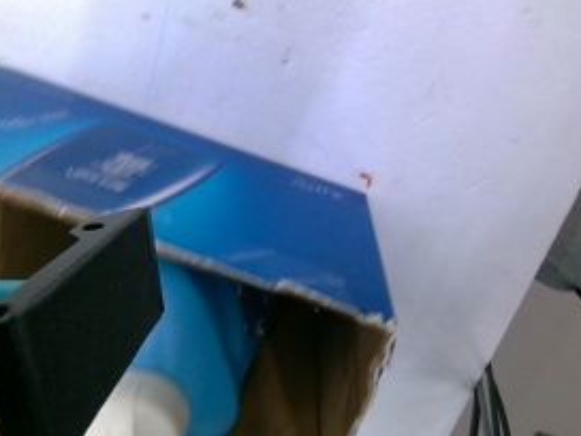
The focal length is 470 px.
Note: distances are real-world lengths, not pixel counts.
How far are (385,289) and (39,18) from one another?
26.5 cm

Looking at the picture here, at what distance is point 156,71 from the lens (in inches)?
11.80

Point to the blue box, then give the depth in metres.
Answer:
(206, 204), 0.203 metres

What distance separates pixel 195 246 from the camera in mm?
164

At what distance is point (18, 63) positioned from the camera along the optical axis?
0.304m

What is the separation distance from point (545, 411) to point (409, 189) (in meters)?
1.119

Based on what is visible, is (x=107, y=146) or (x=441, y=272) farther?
(x=441, y=272)

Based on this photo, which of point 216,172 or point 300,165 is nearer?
point 216,172

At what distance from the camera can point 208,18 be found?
28.7 centimetres

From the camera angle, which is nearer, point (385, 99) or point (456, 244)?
point (385, 99)

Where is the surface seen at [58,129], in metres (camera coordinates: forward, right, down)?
(0.230, -0.109, -0.042)

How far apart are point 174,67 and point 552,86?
0.243 m

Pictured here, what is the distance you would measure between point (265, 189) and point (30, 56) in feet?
0.582

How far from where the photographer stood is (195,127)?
309 mm

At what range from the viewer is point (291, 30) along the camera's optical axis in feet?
0.937

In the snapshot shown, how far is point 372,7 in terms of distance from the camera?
277 millimetres

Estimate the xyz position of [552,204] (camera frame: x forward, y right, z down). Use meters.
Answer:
(0.310, 0.185, -0.010)

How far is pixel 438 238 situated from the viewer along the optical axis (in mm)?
324
